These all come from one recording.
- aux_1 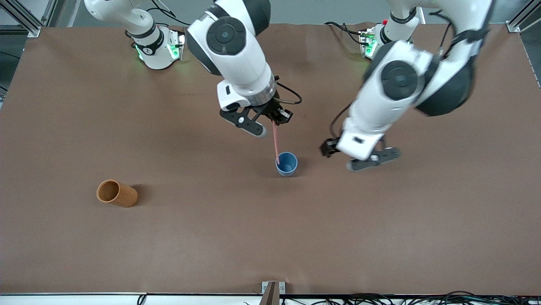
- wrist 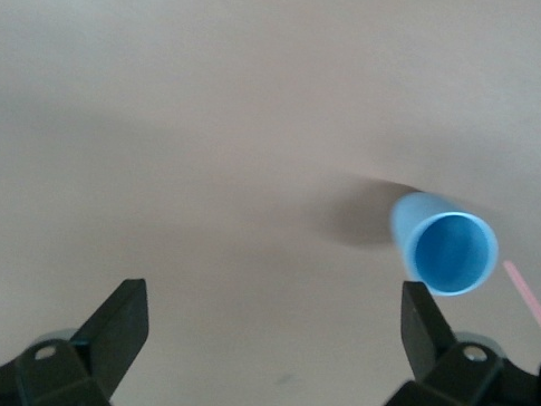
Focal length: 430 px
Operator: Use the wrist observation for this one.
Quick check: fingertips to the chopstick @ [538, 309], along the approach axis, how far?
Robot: 307 mm
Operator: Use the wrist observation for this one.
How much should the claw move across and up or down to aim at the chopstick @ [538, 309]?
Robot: right 277 mm, down 153 mm
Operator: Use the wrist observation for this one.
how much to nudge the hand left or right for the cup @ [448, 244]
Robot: right 155 mm
